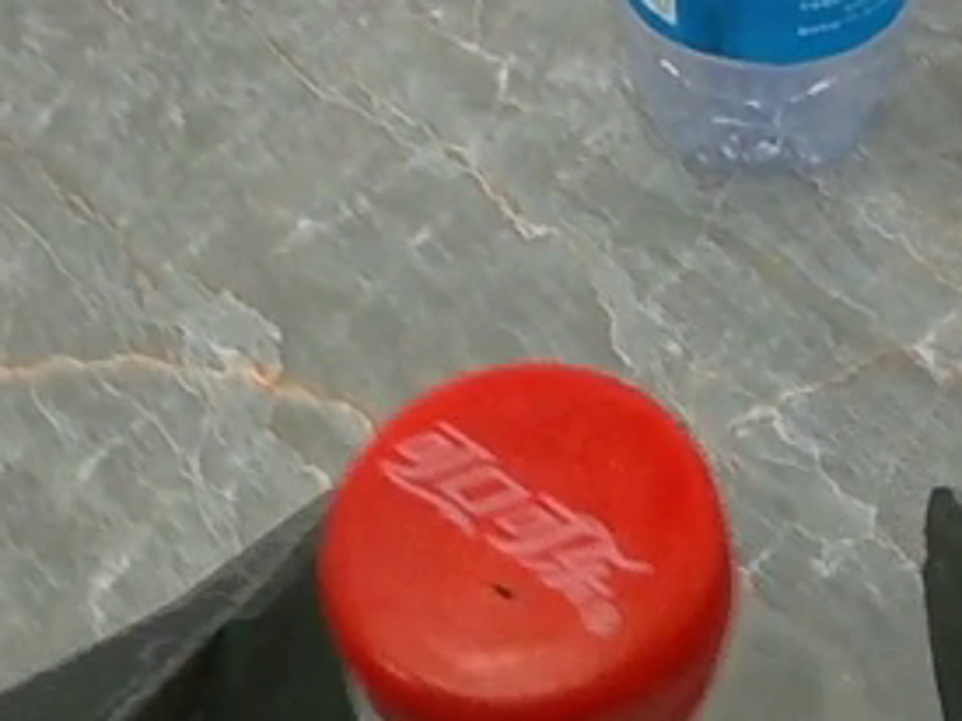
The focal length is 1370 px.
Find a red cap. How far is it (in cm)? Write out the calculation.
Pixel: (522, 561)
Edge pixels: (337, 646), (726, 516)
Size in the image = sqrt((726 - 337)^2 + (646 - 516)^2) = 410 px
Actual size ≈ 3.2 cm
Depth = focal length * actual size / size in the image = 1370 * 3.2 / 410 = 10.7 cm
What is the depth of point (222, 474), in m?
0.278
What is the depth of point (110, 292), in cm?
30.3
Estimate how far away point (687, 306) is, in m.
0.296
